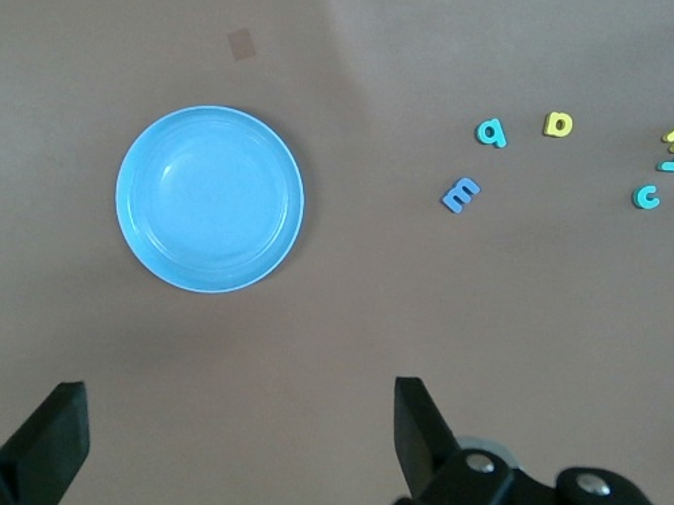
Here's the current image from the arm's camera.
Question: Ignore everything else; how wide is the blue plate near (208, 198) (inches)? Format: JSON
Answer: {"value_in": 7.8}

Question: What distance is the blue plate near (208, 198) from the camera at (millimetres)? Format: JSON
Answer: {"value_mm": 564}

